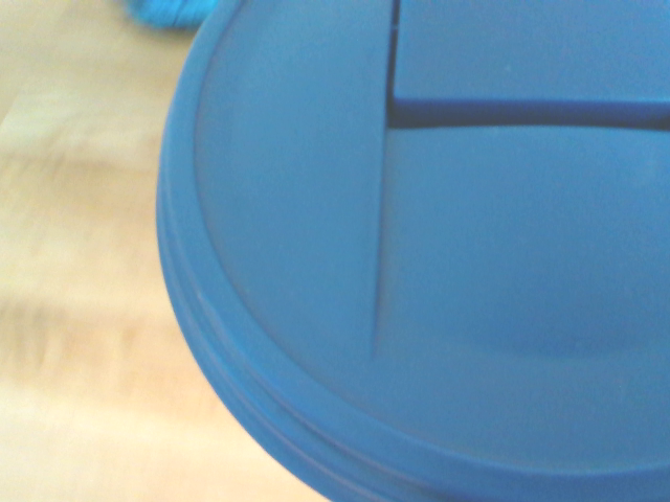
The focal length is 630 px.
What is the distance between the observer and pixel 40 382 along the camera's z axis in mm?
358

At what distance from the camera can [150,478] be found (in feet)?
1.085

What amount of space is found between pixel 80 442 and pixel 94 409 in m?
0.018

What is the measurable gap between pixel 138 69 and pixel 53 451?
0.262 meters

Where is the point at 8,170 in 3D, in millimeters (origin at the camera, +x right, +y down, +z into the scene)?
(-217, -49, 424)

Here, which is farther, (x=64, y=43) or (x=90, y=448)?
(x=64, y=43)

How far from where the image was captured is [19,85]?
1.494 ft

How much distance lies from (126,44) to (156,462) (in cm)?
29.9

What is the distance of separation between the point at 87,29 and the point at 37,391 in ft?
0.888

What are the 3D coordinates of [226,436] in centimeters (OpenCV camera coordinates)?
(-5.8, 10.1, 33.7)

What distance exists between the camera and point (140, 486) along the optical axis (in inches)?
12.95

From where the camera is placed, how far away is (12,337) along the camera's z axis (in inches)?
14.61

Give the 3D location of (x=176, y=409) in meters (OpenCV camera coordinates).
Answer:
(-0.087, 0.089, 0.346)

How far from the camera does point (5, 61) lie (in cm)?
46.6

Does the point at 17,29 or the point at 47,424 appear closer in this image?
the point at 47,424

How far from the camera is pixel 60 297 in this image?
38.1cm

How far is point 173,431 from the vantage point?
341 millimetres

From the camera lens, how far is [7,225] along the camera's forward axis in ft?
1.329

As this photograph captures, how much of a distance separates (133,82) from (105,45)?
44 mm

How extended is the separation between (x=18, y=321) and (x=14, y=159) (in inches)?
4.65

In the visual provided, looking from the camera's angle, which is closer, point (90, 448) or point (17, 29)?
point (90, 448)
